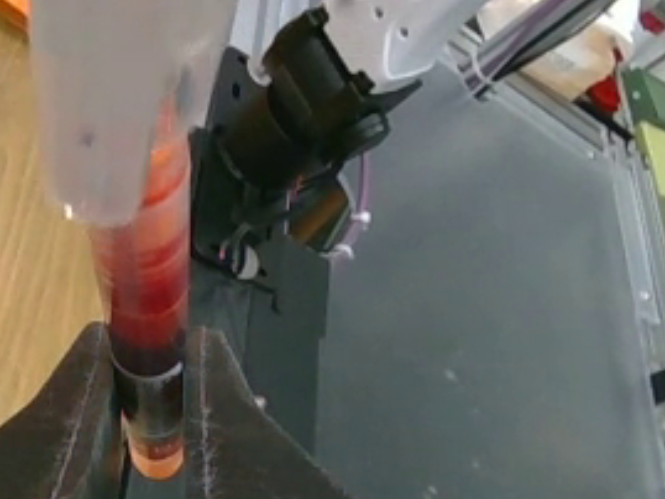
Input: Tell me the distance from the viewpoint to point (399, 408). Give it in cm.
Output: Approximately 68.0 cm.
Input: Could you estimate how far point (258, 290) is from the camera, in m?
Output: That's 0.639 m.
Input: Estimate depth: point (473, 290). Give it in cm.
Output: About 81.0 cm from the camera.
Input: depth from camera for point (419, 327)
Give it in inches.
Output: It's 29.1 in away.
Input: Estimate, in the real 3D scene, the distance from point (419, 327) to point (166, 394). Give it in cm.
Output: Estimated: 63.5 cm.
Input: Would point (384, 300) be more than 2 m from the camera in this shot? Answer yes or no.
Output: no
